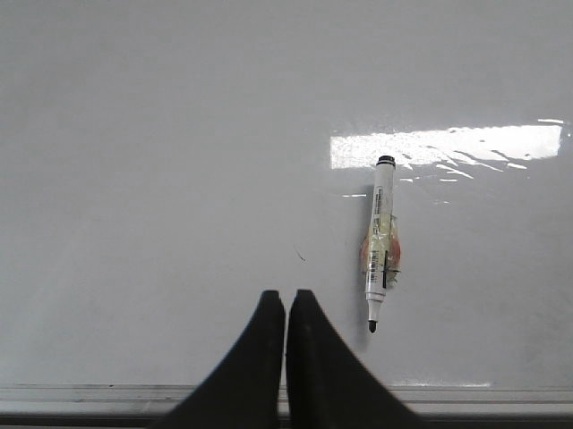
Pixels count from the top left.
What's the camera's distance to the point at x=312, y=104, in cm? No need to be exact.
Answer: The depth is 42 centimeters.
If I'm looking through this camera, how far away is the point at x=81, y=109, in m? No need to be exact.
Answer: Roughly 0.41 meters.
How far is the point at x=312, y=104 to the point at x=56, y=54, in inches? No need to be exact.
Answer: Roughly 10 inches.
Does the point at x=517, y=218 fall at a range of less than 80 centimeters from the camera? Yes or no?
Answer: Yes
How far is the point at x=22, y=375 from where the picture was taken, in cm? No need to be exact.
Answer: About 31 centimeters.
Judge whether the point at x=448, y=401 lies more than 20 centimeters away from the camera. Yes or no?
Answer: Yes
